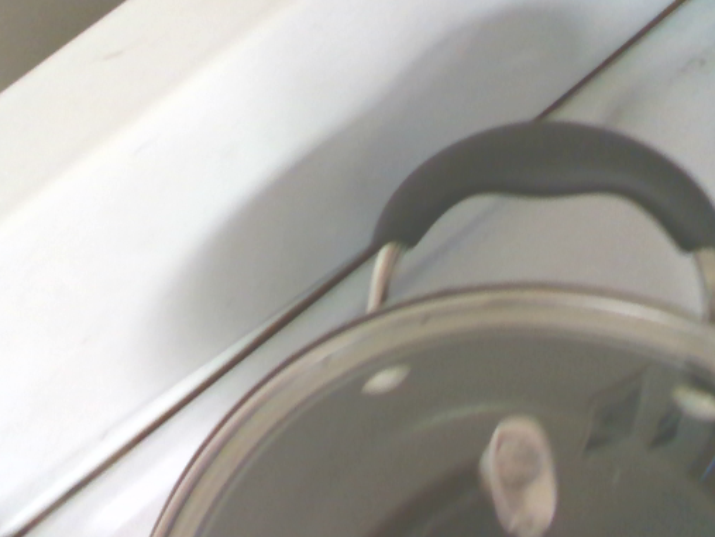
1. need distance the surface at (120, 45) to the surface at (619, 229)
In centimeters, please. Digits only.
17.1
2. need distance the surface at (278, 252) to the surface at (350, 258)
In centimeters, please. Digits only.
3.6
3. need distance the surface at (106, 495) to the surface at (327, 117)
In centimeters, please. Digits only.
14.5
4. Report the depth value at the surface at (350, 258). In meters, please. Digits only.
0.283
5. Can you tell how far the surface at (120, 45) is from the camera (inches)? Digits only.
7.8
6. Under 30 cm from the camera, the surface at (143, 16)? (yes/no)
yes
